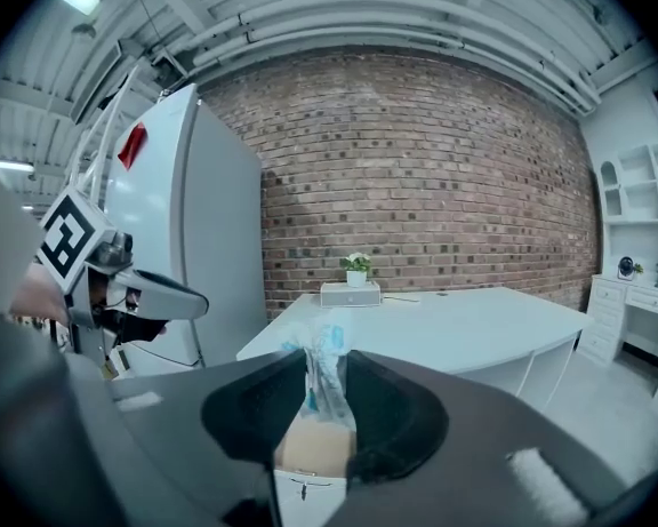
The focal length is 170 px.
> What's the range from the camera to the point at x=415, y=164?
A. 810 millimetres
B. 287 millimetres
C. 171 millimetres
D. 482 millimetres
A.
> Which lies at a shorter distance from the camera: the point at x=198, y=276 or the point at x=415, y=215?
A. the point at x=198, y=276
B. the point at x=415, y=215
A.
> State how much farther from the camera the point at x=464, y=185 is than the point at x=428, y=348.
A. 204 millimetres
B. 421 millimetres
B.
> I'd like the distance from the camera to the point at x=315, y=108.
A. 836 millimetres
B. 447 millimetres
A.
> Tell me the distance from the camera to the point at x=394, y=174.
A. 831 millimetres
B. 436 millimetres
A.
